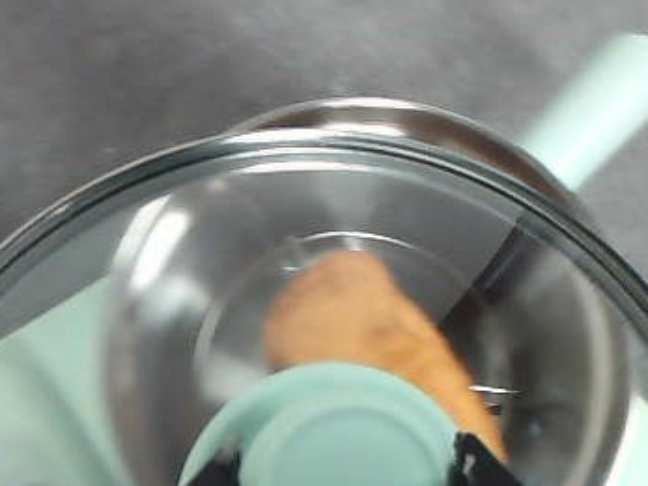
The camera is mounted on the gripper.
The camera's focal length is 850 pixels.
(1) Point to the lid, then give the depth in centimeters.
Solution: column 297, row 434, 10.9 cm
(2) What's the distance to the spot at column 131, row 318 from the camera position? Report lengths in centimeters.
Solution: roughly 17.3 cm
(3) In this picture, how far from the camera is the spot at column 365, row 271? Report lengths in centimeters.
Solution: roughly 18.0 cm
